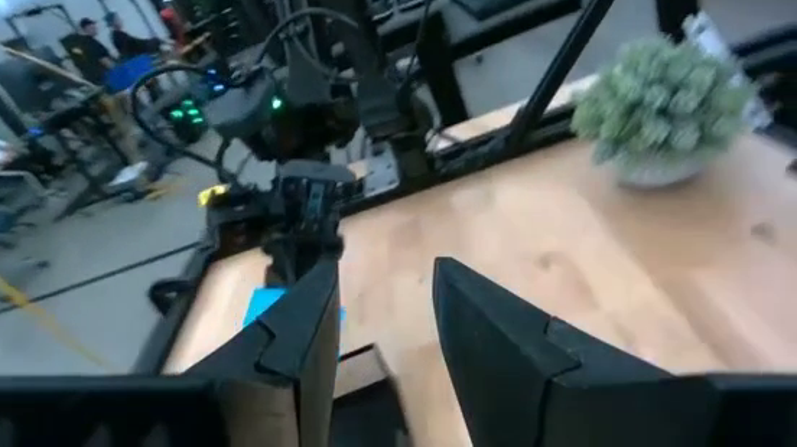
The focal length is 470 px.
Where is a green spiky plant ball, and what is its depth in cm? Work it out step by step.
Pixel: (660, 107)
Edges: (616, 64), (708, 159)
Size in the image = sqrt((708 - 616)**2 + (159 - 64)**2) = 132 px
Physical size ~ 12.0 cm
Distance from the camera = focal length * physical size / size in the image = 470 * 12.0 / 132 = 42.7 cm
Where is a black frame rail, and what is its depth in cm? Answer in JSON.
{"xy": [539, 129], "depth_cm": 65.3}
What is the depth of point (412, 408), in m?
0.39
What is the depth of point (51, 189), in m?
4.42
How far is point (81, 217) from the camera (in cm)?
432.0
